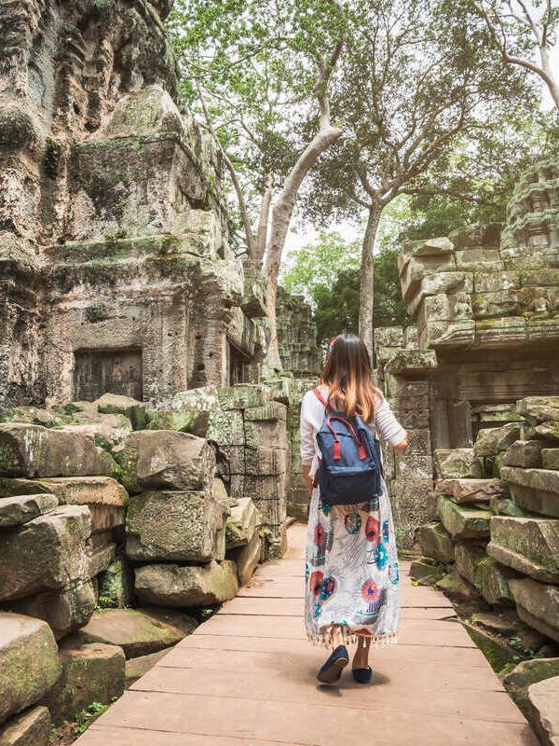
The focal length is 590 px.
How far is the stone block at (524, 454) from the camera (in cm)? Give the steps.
Edge pixels: (501, 458), (541, 458)
Physical size ≈ 26.4 cm
Size in pixels = 541 - 501 = 40 px
Depth = focal length × physical size / size in pixels = 590 × 26.4 / 40 = 389.4 cm
